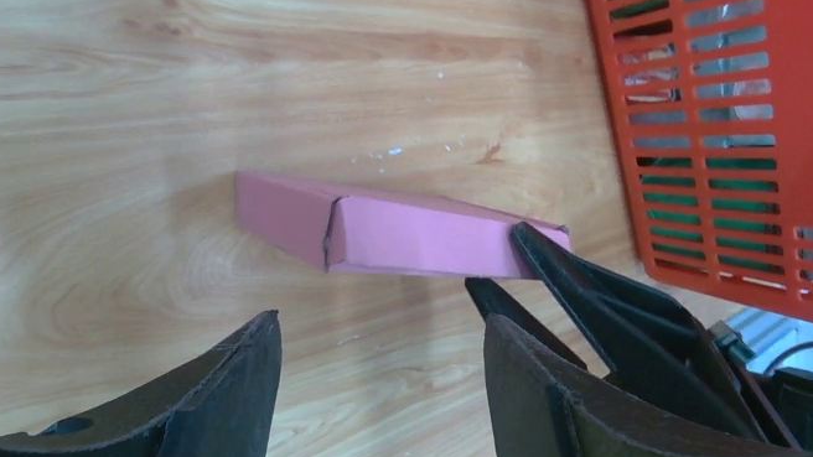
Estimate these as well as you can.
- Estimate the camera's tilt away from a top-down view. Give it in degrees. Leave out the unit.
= 39
